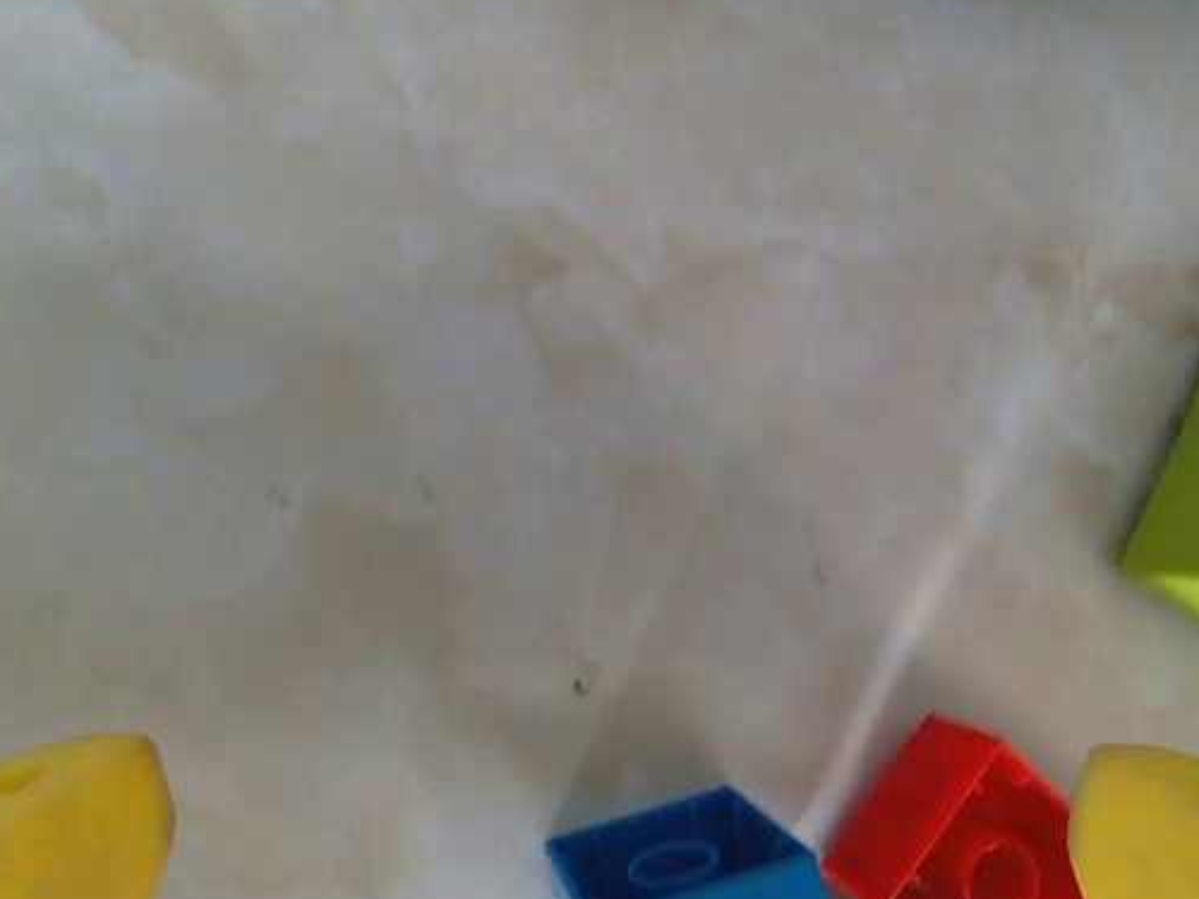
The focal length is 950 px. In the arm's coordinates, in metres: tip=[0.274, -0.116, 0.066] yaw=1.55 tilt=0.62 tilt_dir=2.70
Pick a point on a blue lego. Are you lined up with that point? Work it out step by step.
Blue lego: at (689, 897)
Going straight down, the gripper lands at: (521, 700)
Offset right in the picture ≈ 0.017 m
Offset up in the picture ≈ -0.022 m
Picture right, in the arm's axes = (cos(yaw), sin(yaw)) = (cos(1.55), sin(1.55)) = (0.021, 1.000)
Picture up, in the arm's axes = (-sin(yaw), cos(yaw)) = (-1.000, 0.021)
Move = offset right * picture right + offset up * picture up = 0.017 * (0.021, 1.000) + (-0.022) * (-1.000, 0.021) = (0.022, 0.017) m
Target = tip + move = (0.274, -0.116) + (0.022, 0.017) = (0.296, -0.099) m
Distance to move = sqrt(0.022^2 + 0.017^2) = 0.028 m
Lined up (within 0.02 m)? 0.028 >= 0.02, so no
